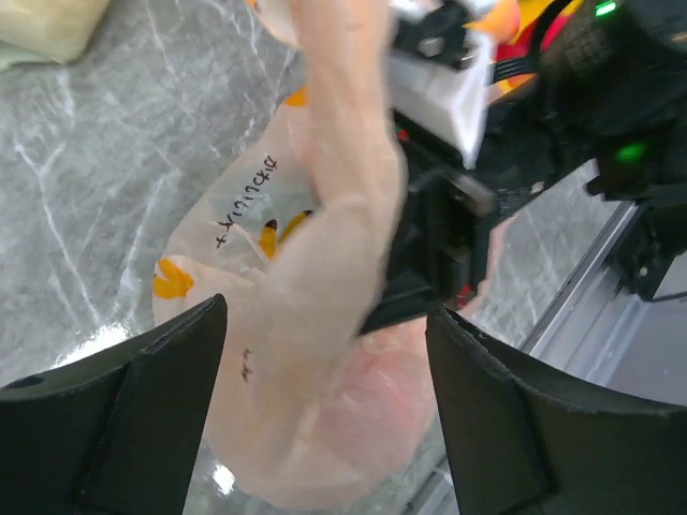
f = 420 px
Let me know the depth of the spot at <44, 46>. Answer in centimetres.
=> Approx. 27.3 centimetres
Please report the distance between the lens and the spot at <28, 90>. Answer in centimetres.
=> Approx. 29.4 centimetres
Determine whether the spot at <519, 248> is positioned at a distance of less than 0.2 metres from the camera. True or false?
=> False
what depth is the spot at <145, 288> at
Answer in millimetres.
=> Approx. 292 millimetres
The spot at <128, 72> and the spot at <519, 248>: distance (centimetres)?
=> Approx. 38.7 centimetres
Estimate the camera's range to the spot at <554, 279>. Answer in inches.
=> Approx. 17.2 inches
